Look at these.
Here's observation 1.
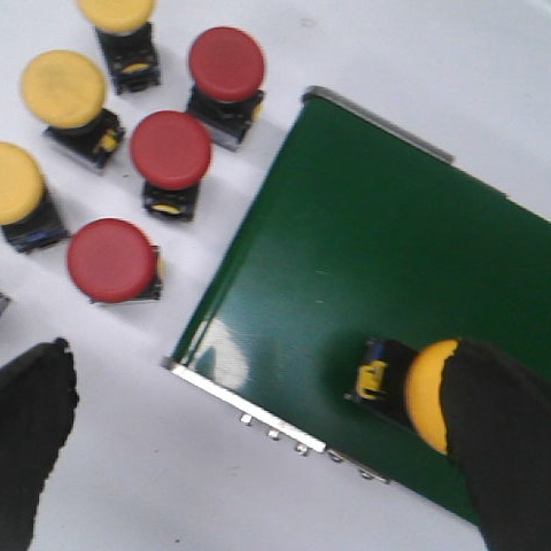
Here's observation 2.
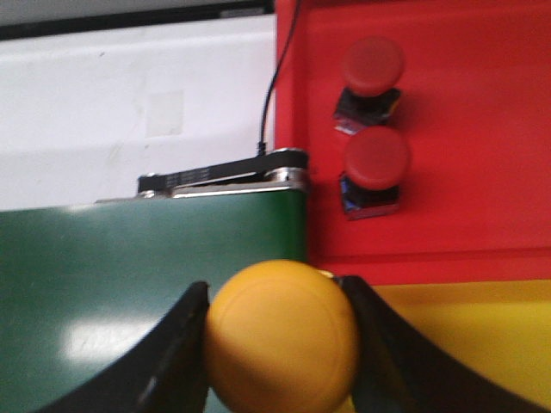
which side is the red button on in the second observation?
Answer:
Right.
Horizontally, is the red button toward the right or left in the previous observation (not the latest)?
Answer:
Left.
